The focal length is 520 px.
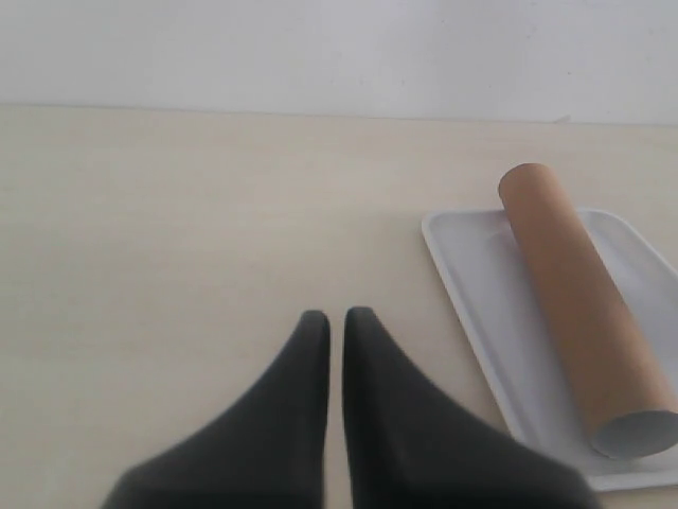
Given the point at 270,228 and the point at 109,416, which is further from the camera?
the point at 270,228

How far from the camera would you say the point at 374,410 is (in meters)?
0.074

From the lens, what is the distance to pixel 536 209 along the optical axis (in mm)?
418

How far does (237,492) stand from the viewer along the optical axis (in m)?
0.050

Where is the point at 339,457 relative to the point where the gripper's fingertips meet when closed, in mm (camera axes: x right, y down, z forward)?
(0, 92, 168)

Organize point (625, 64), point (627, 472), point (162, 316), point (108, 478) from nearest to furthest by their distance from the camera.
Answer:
point (108, 478) → point (627, 472) → point (162, 316) → point (625, 64)

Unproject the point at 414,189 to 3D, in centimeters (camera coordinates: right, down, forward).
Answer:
(8.0, -4.2, 53.3)

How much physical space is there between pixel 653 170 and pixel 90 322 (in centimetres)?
59.9

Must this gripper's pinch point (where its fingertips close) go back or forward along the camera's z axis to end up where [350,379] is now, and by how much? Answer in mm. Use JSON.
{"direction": "back", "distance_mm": 18}

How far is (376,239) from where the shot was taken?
45.6 cm

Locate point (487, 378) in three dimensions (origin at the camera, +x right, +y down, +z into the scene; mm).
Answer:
(95, 93, 332)

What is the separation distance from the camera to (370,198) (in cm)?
51.1

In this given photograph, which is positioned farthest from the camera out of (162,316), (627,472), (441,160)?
(441,160)

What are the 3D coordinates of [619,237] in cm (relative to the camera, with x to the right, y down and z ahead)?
(25.5, 0.6, 47.5)

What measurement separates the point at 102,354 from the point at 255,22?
16.43 inches

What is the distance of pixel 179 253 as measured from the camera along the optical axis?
0.420 metres

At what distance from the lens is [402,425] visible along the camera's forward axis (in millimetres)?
69

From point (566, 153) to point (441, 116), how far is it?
0.526 ft

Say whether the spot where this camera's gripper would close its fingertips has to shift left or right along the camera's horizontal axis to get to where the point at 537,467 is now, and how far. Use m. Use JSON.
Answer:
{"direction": "right", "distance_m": 0.020}

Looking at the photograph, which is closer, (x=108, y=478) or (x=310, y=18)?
(x=108, y=478)

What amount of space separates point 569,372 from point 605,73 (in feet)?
1.611

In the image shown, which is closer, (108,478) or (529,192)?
(108,478)

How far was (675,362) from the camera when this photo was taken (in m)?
0.358

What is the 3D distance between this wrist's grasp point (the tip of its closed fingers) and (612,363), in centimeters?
24.1

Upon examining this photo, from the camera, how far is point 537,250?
15.49 inches

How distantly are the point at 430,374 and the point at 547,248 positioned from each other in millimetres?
134

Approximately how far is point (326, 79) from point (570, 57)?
303 mm
